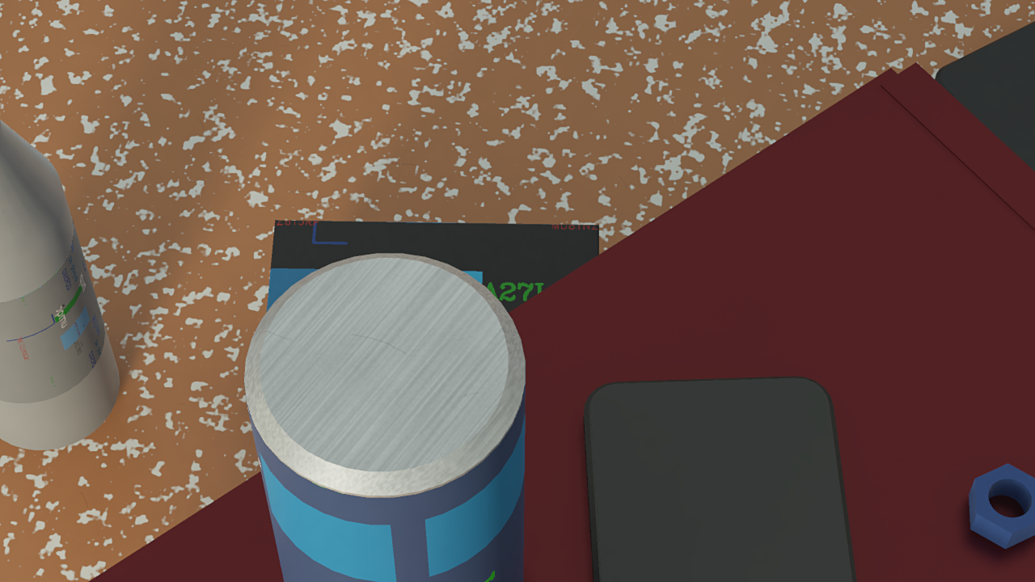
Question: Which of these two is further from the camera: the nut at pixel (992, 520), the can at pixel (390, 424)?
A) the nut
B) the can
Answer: A) the nut

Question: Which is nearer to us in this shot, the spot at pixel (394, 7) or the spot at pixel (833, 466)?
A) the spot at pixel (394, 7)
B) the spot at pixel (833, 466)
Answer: B) the spot at pixel (833, 466)

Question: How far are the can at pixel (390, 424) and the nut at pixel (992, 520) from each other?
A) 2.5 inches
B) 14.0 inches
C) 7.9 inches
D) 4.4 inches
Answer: C) 7.9 inches

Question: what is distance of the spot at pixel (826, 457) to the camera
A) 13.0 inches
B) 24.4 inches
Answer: B) 24.4 inches

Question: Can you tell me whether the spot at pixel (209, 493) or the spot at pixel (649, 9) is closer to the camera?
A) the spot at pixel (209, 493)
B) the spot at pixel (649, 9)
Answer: A) the spot at pixel (209, 493)

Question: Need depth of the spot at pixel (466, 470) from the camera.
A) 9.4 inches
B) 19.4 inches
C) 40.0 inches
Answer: B) 19.4 inches

